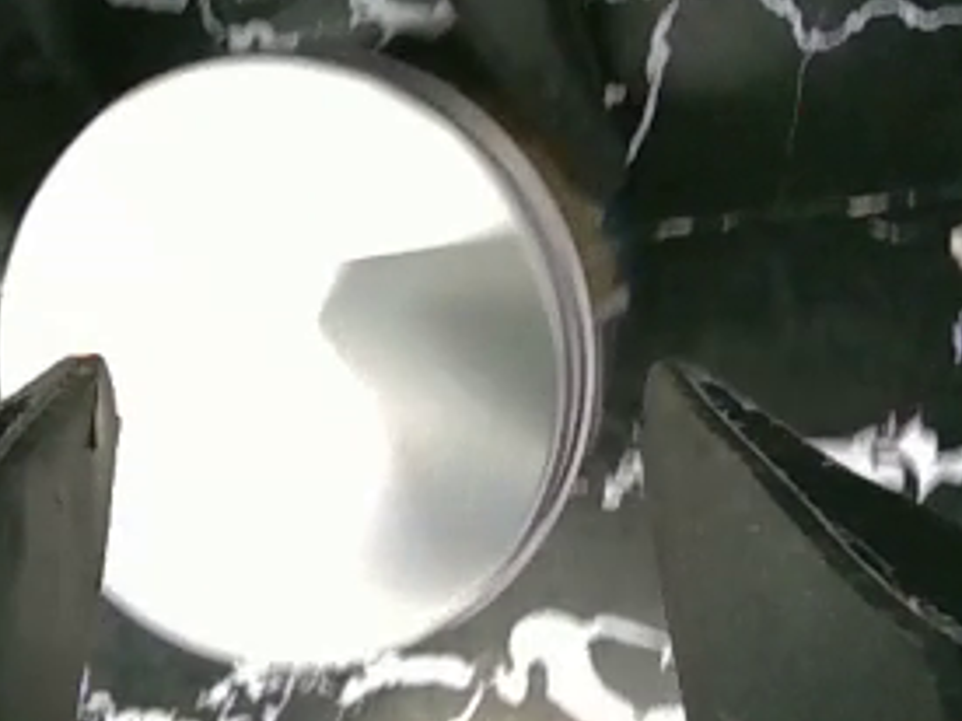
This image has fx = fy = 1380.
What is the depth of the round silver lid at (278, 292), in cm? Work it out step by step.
Physical span ≈ 8.0 cm
Opposite edges: (168, 75), (445, 621)
Apparent span = √((445 − 168)² + (621 − 75)²) = 612 px
Distance from the camera = focal length × physical span / apparent span = 1380 × 8.0 / 612 = 18.0 cm
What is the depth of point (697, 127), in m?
0.231
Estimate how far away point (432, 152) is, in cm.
17.3
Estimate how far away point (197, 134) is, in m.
0.183
